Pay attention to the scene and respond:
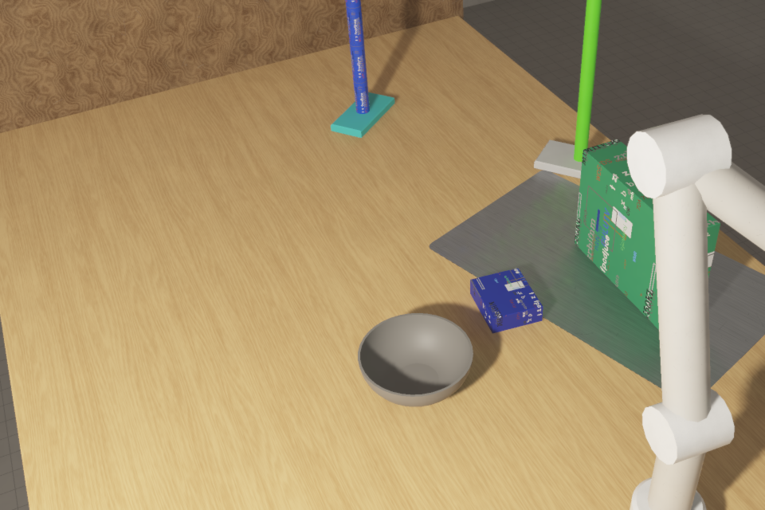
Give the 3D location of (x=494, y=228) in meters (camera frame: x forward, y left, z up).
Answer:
(1.345, -0.167, 0.040)

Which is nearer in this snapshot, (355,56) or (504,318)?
(504,318)

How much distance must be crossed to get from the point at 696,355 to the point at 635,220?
1.211 feet

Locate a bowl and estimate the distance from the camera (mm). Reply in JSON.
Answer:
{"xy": [415, 358], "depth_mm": 1144}

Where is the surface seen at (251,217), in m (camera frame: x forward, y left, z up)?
(1.407, 0.204, 0.059)

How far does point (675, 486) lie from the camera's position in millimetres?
873

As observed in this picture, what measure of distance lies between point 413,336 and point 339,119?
1.849 feet

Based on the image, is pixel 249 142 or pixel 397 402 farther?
pixel 249 142

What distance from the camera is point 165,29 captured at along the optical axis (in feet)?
5.474

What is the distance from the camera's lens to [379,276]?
1278 millimetres

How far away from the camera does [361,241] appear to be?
4.402ft

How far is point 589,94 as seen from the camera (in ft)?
4.464

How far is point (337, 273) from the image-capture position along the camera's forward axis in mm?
1289

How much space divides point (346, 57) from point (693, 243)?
3.806 ft

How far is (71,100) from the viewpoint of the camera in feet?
5.489

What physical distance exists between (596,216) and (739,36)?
280.1 centimetres

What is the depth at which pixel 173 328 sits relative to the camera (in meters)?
1.224

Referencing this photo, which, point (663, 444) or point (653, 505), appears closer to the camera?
point (663, 444)
